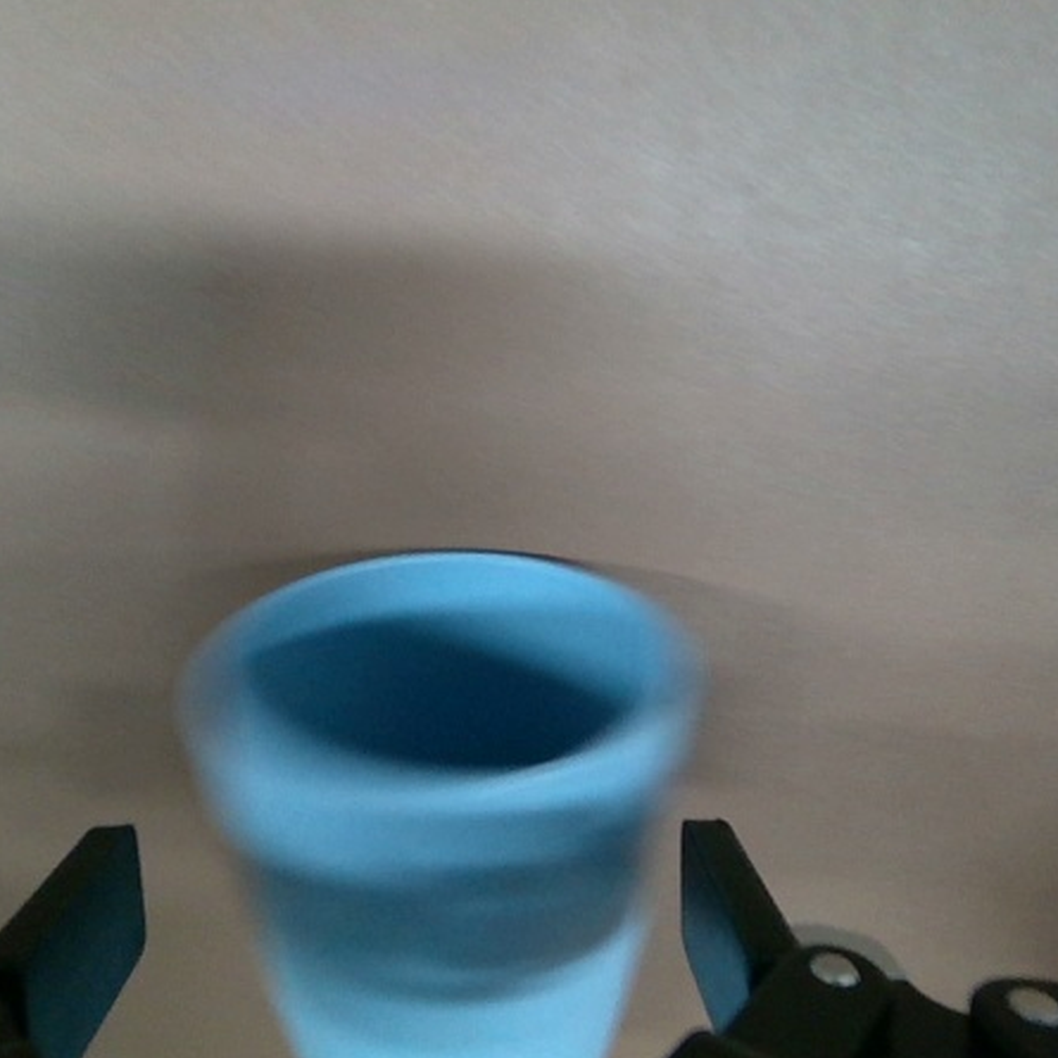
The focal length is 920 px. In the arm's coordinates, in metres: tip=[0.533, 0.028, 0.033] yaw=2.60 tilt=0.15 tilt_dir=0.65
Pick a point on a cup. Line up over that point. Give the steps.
Cup: pixel (433, 742)
Where the gripper would land: (413, 845)
Offset right in the picture ≈ 0.002 m
Offset up in the picture ≈ 0.010 m
Picture right, in the arm's axes = (cos(yaw), sin(yaw)) = (cos(2.60), sin(2.60)) = (-0.857, 0.516)
Picture up, in the arm's axes = (-sin(yaw), cos(yaw)) = (-0.516, -0.857)
Move = offset right × picture right + offset up × picture up = 0.002 × (-0.857, 0.516) + 0.010 × (-0.516, -0.857) = (-0.007, -0.008) m
Target = tip + move = (0.533, 0.028) + (-0.007, -0.008) = (0.526, 0.020) m
Length of the move = √((-0.007)² + (-0.008)²) = 0.011 m
Lined up already (within 0.02 m)? 0.011 < 0.02, so yes
